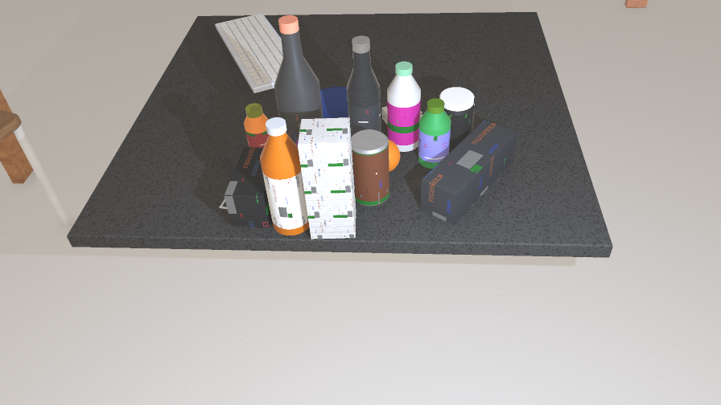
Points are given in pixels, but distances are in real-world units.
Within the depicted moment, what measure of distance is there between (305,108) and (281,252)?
109.1 cm

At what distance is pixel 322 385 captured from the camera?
165.7 centimetres

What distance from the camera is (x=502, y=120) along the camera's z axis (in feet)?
4.036

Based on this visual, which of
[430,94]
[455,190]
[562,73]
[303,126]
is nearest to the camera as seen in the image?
[303,126]

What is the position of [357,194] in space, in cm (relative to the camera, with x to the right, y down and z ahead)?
(-0.5, -1.3, 104.7)

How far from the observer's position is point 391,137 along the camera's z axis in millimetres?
1159

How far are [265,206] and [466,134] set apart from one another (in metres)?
0.401

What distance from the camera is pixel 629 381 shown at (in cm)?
162.4

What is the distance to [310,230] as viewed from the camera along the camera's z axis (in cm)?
99.0

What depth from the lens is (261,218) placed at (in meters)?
1.017

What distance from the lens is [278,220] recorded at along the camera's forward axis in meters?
0.997

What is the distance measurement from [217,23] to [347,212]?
0.861 m

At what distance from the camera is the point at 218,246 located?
3.378 ft

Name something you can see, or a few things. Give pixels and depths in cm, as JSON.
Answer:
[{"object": "box", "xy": [467, 171], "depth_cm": 100.9}, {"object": "bottle", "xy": [283, 180], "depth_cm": 93.2}, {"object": "keyboard", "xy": [253, 49], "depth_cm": 146.4}]

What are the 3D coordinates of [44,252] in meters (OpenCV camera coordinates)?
(-1.084, 0.173, 2.082)

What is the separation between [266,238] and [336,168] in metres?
0.198

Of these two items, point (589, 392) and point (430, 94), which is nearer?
point (430, 94)

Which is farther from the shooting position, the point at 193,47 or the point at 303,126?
the point at 193,47
